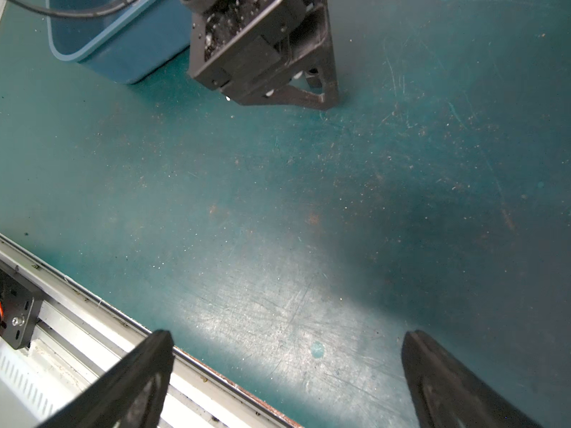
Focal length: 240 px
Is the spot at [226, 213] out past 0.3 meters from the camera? No.
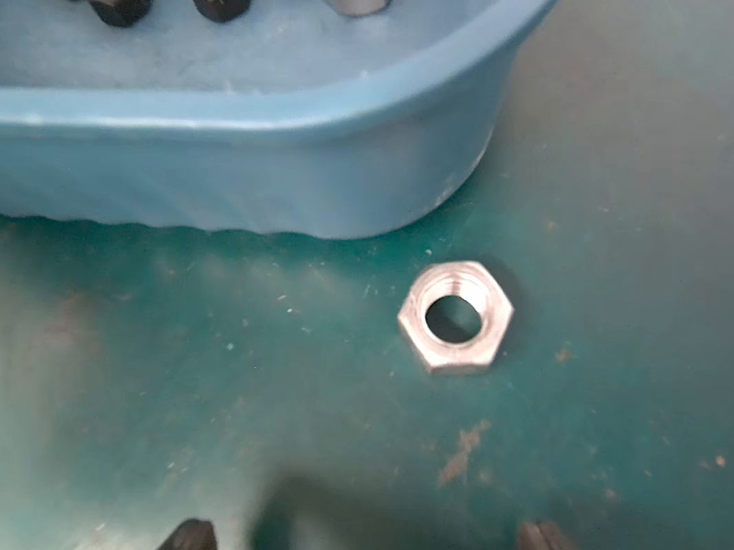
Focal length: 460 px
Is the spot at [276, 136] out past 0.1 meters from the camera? No.
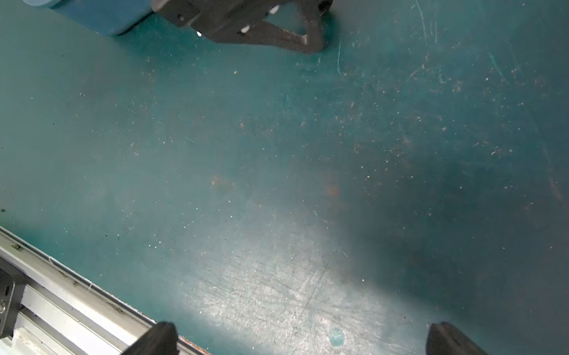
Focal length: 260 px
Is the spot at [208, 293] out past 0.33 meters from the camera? No.
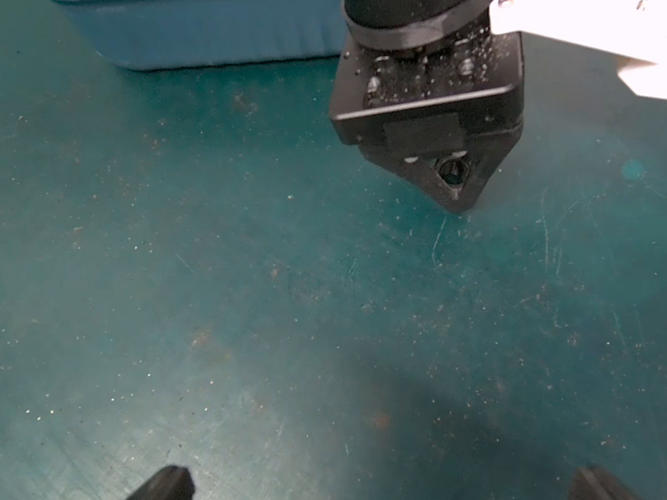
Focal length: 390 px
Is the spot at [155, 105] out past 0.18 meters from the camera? Yes.
